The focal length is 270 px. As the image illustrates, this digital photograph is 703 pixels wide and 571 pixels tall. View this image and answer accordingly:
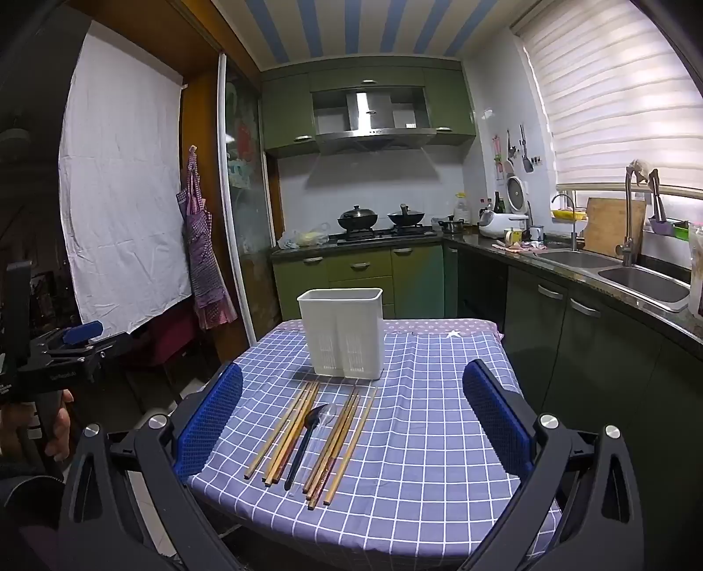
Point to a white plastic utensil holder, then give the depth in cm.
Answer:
[343,331], 45.6 cm

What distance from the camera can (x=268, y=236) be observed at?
6.552ft

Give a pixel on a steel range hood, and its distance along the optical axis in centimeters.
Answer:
[374, 128], 189.4 centimeters

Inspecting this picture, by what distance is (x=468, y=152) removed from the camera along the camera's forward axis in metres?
2.029

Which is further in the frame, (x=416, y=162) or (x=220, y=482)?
(x=416, y=162)

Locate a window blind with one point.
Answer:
[615,96]

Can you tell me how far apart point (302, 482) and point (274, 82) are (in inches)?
97.49

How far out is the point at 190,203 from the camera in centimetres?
126.0

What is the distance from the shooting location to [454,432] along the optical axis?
12.49 inches

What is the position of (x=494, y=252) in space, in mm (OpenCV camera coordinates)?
(679, -175, 1126)

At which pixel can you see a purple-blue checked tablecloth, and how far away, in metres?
[431, 431], 0.329 metres

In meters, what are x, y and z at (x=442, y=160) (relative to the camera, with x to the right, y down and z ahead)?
(0.878, -1.227, 2.235)

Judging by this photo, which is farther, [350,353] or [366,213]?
[366,213]

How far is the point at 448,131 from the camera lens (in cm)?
180.6

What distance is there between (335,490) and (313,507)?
0.035 meters

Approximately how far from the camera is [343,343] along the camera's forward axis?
46.5cm

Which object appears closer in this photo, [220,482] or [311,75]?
[220,482]

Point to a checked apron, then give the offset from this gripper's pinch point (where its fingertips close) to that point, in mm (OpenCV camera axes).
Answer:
(204, 259), offset (-779, -200, 1171)

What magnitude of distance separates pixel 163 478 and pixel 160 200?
4.860 feet

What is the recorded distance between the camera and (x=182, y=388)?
1.622m

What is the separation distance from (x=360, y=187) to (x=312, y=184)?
0.433 metres

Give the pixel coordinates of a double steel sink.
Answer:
(633,274)

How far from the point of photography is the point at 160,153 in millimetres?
1037
